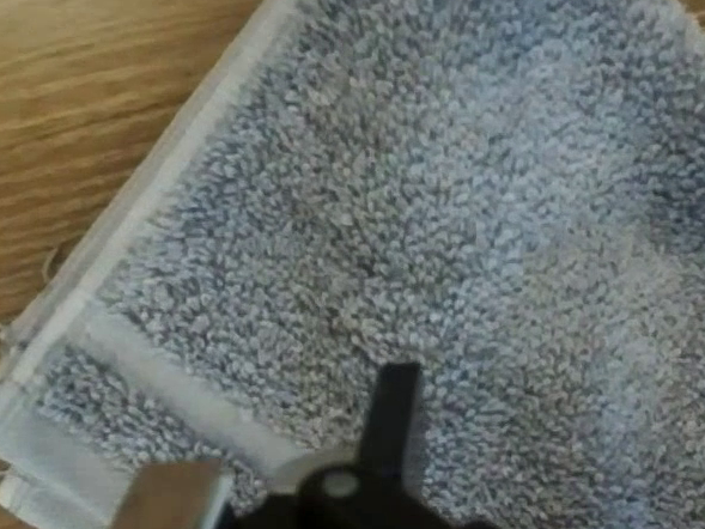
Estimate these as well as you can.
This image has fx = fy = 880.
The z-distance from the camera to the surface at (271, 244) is 210 mm.
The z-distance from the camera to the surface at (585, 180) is 205 mm.
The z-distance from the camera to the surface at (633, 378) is 219 mm.
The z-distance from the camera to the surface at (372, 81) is 199 mm.
